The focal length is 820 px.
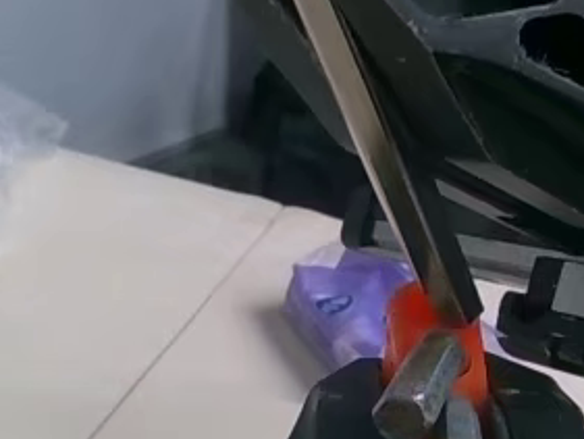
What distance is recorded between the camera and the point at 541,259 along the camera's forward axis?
0.104m

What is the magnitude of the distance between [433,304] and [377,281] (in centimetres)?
40.6

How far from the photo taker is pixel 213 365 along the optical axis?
0.455 m

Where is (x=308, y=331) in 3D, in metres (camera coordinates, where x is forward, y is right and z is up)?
(0.481, 0.010, -0.067)

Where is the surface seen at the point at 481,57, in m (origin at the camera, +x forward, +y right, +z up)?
(0.065, 0.015, 0.013)

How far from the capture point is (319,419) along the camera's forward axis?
0.074 meters

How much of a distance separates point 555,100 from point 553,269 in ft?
0.131

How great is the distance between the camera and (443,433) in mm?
70

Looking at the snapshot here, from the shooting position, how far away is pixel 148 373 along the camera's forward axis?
1.433 feet

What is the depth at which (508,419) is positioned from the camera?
7.3 centimetres

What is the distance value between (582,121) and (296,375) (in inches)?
15.81

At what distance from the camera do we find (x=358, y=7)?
0.065 meters

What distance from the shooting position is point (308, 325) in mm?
480

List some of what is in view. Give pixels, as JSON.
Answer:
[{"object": "hex key holder", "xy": [408, 321]}]
